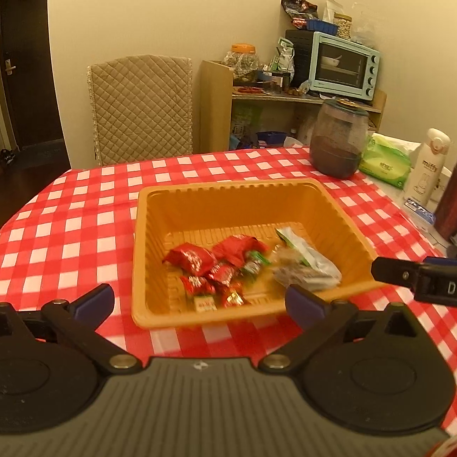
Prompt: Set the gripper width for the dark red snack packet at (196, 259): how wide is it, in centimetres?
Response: roughly 3.3 cm

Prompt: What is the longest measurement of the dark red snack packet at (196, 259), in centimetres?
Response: I make the dark red snack packet at (196, 259) about 5.5 cm.

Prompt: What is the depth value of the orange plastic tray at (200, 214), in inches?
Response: About 14.9 in from the camera.

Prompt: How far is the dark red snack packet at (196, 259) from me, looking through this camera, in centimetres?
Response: Estimated at 30.4 cm.

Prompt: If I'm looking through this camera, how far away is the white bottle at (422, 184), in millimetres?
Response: Depth: 419 mm.

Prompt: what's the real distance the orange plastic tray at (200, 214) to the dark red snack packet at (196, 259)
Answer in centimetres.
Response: The distance is about 9.3 cm.

